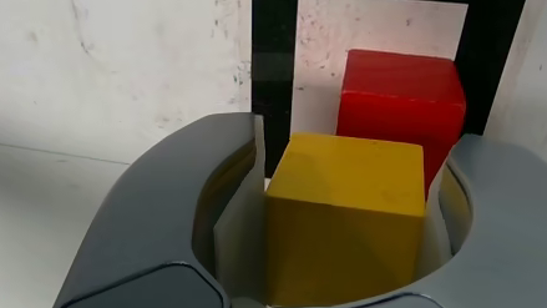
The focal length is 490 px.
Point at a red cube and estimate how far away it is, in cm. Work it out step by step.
Position in the image: (396, 97)
Edge pixels: (340, 110), (462, 129)
Apparent size = √((462 − 340)² + (129 − 110)²) = 123 px
Physical size ≈ 3.9 cm
Distance from the camera = focal length × physical size / apparent size = 490 × 3.9 / 123 = 15.5 cm
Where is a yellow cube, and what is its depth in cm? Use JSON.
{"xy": [335, 245], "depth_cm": 11.5}
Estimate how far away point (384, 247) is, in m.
0.112
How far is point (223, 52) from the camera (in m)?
0.203
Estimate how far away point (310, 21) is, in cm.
18.7
